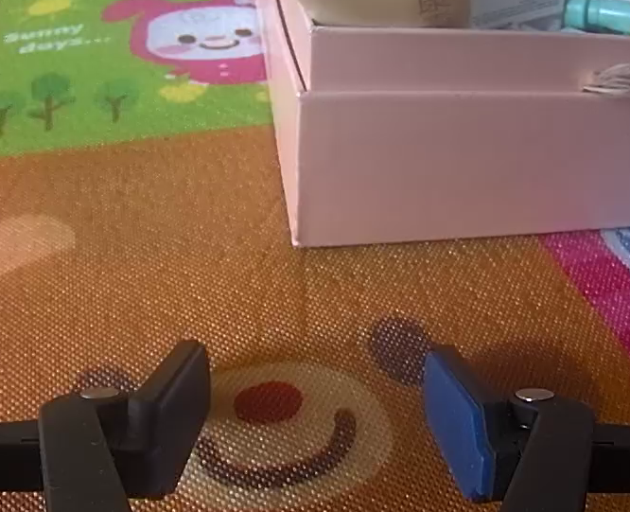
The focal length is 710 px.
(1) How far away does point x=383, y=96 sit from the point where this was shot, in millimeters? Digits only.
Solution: 181
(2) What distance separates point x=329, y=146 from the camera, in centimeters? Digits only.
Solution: 18.9
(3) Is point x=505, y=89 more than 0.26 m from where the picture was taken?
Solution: no
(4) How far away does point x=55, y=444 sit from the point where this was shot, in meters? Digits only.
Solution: 0.088
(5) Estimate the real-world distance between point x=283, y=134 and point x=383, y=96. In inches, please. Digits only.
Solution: 2.3
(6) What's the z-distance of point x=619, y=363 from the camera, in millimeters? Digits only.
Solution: 180
